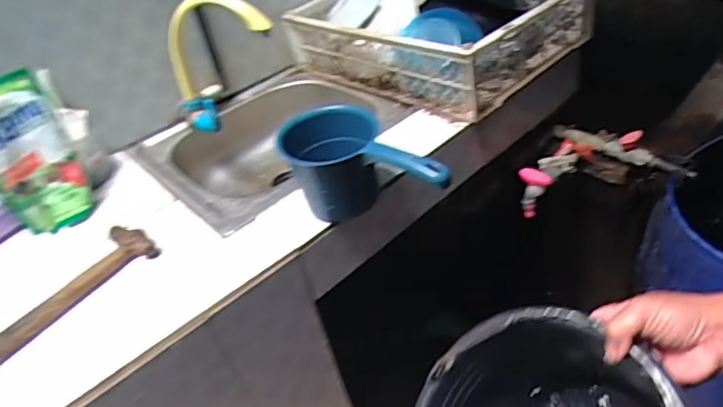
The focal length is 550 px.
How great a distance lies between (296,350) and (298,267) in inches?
6.15

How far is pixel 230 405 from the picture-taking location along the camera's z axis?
0.815 meters

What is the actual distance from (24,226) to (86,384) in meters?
0.318

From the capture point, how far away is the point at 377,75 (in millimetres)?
1027

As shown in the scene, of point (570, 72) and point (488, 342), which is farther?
point (570, 72)

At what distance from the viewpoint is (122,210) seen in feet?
2.874

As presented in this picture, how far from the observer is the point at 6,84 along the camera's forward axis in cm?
79.0

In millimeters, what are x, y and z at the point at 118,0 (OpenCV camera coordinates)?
(-393, -332, 908)

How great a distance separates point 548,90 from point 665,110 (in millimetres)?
526

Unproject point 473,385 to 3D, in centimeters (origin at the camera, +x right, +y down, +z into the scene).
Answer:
(12.9, 20.6, 62.5)

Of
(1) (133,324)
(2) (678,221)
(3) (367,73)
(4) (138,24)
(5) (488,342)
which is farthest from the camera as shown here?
(3) (367,73)

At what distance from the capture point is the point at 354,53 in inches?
40.65

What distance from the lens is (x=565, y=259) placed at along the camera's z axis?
1310 mm

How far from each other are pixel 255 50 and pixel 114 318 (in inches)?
24.63

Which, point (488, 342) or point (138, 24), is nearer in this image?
point (488, 342)

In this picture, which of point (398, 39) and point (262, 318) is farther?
point (398, 39)

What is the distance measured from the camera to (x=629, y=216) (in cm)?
119.3

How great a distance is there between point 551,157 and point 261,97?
0.596 m

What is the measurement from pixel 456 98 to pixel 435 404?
1.633 feet

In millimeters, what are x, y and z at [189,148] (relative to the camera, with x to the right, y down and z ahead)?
(-324, -106, 1065)

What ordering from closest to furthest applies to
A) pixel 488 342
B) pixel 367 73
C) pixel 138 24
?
pixel 488 342 < pixel 138 24 < pixel 367 73

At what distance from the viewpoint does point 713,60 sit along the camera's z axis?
56.54 inches

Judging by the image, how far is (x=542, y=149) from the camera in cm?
110.4
